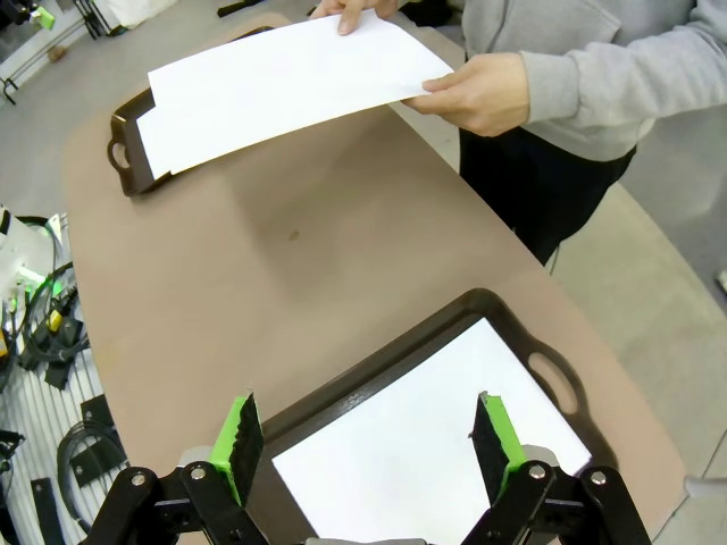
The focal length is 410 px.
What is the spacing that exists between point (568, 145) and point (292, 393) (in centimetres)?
52.7

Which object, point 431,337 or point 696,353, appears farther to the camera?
point 696,353

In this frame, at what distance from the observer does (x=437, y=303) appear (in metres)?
0.49

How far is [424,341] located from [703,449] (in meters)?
1.52

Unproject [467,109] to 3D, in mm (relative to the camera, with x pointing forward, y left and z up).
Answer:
(363, -96, 167)

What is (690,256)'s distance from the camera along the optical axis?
1.36 m

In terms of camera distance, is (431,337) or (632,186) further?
(632,186)

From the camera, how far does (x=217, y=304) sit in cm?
52.1

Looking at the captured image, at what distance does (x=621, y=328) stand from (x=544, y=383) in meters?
1.13

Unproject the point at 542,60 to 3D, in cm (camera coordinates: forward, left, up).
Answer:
(34.1, -17.4, 22.2)

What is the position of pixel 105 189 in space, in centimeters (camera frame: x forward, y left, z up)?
(63.9, 48.7, 17.4)

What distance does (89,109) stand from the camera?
2145 millimetres

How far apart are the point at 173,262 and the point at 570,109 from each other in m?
0.55

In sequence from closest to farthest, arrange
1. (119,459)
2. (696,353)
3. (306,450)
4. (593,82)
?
(593,82), (306,450), (119,459), (696,353)

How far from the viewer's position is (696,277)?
1.33 metres

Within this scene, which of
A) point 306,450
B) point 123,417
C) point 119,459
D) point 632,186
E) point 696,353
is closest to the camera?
point 306,450

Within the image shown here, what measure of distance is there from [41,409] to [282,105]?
0.80 meters

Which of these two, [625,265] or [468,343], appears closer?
[468,343]

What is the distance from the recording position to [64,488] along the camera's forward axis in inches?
21.84

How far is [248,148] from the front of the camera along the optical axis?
62.2cm

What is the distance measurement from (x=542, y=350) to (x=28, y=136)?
11.527ft

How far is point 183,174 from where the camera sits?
620 millimetres

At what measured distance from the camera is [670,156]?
154.9 cm
